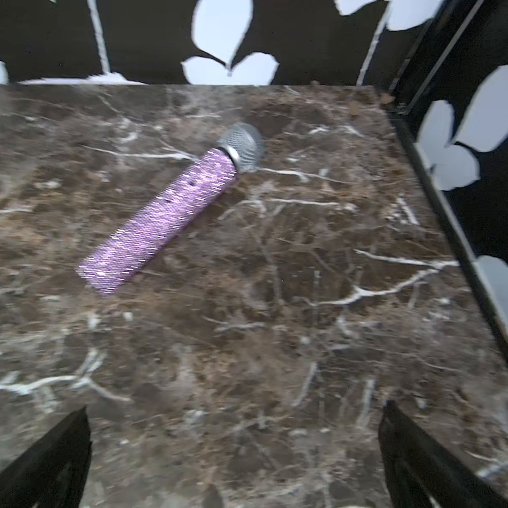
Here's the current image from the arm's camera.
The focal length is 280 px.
Query: Determine the axial distance between the fingertips and the glittery purple microphone at (161, 219).
Options: 0.386 metres | 0.192 metres
Result: 0.192 metres
Query: how to center the jaws on the glittery purple microphone at (161, 219)? left or right, up or down, how much
Options: right by 0.066 metres; up by 0.001 metres | left by 0.066 metres; up by 0.001 metres
Result: left by 0.066 metres; up by 0.001 metres
